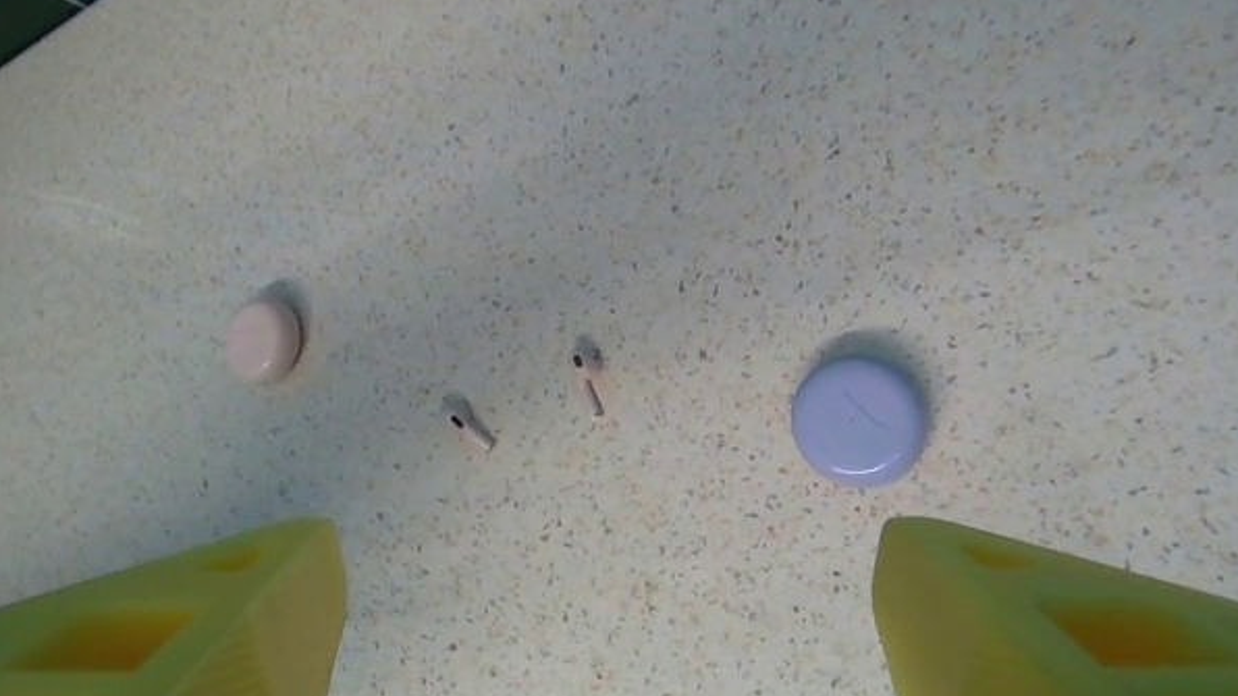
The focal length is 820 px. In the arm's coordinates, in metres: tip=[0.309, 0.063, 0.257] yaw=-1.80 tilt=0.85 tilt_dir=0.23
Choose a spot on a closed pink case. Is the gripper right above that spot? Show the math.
Closed pink case: pixel (262, 341)
Going straight down, the gripper lands at: (906, 509)
Offset right in the image ≈ -0.326 m
Offset up in the image ≈ 0.089 m
Image right, in the arm's axes = (cos(yaw), sin(yaw)) = (cos(-1.80), sin(-1.80)) = (-0.227, -0.974)
Image up, in the arm's axes = (-sin(yaw), cos(yaw)) = (0.974, -0.227)
Move = offset right × image right + offset up × image up = -0.326 × (-0.227, -0.974) + 0.089 × (0.974, -0.227) = (0.161, 0.297) m
Target = tip + move = (0.309, 0.063) + (0.161, 0.297) = (0.470, 0.360) m
Length of the move = √(0.161² + 0.297²) = 0.338 m
Lined up (within 0.02 m)? 0.338 ≥ 0.02, so no
